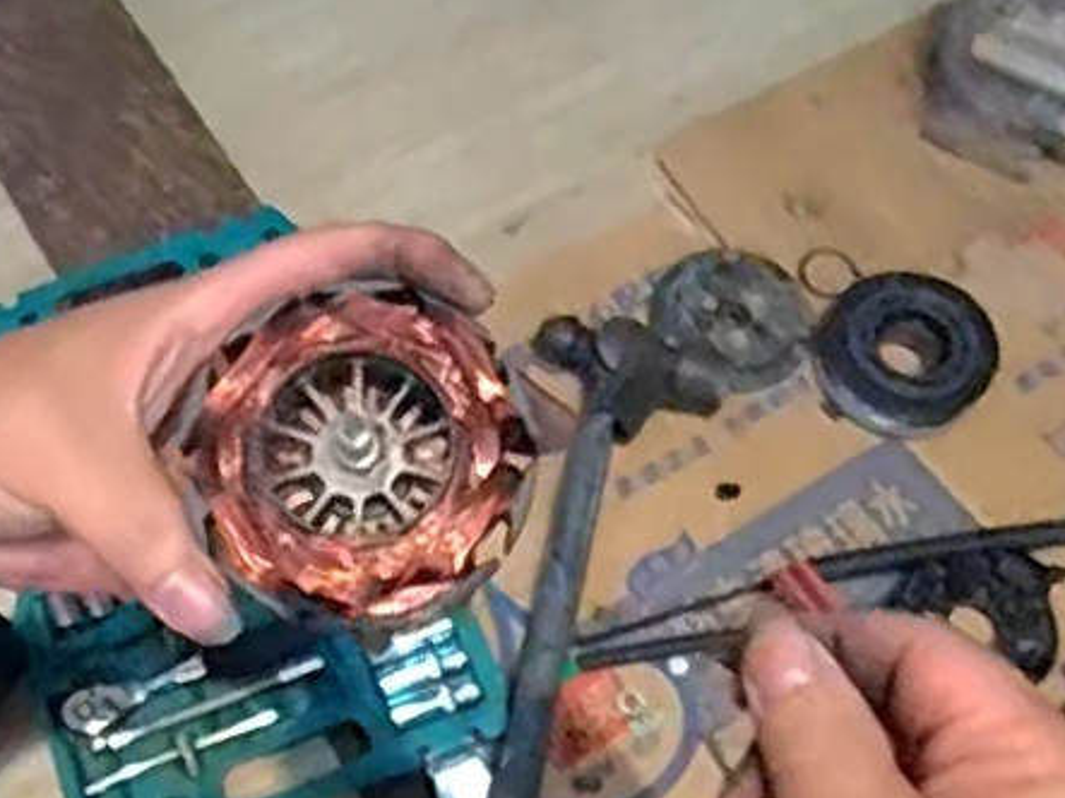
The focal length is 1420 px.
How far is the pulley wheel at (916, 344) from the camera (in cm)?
90.0
